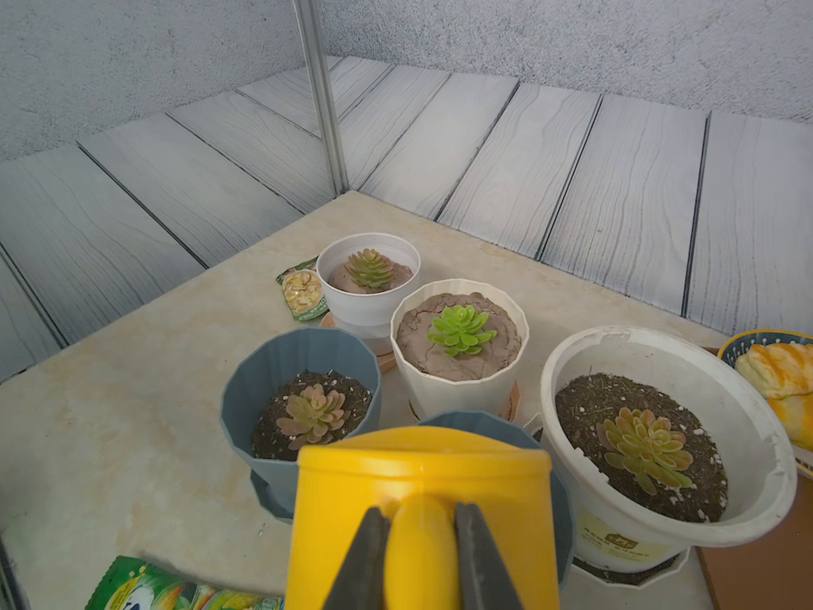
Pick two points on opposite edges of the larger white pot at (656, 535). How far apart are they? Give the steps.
Actual size ≈ 15.8 cm
Edges: (635, 327), (693, 544)
Size in pixels = sqrt((693 - 635)^2 + (544 - 327)^2) = 225 px
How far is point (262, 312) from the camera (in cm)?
57.2
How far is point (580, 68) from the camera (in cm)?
50.1
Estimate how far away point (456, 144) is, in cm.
66.5
